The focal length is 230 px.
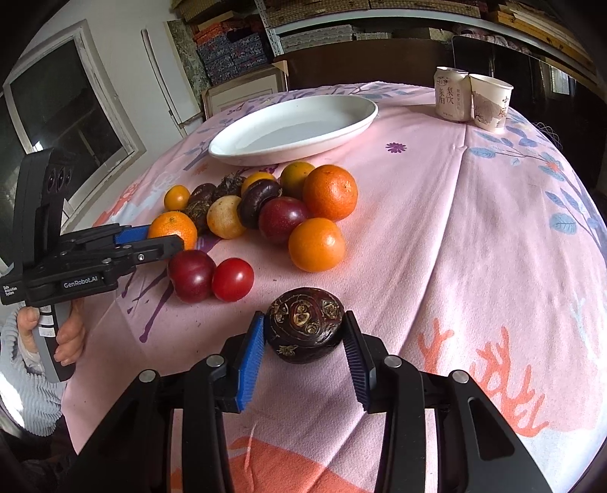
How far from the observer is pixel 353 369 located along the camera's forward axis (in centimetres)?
8.8

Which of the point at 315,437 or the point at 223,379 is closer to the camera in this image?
the point at 223,379

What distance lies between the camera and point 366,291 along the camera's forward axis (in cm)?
14.2

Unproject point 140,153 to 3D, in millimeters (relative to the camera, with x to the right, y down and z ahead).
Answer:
(-1001, -639, 1058)

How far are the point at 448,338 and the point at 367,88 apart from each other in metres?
0.558

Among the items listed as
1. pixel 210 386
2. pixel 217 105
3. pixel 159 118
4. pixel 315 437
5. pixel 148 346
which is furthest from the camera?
pixel 217 105

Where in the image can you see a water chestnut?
[303,322]

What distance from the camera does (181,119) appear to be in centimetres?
119.6

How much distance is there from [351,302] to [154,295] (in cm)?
17.9

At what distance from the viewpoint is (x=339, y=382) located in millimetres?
111

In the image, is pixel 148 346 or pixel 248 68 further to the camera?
pixel 248 68

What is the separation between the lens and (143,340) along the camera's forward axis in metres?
0.157

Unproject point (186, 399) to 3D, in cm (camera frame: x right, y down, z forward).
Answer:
(-3.5, 4.2, 5.4)

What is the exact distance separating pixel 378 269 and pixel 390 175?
0.114 meters

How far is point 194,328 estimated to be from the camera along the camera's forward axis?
156 millimetres

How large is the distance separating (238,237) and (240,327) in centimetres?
8.9

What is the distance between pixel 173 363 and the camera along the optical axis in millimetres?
138

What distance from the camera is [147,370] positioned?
0.208ft
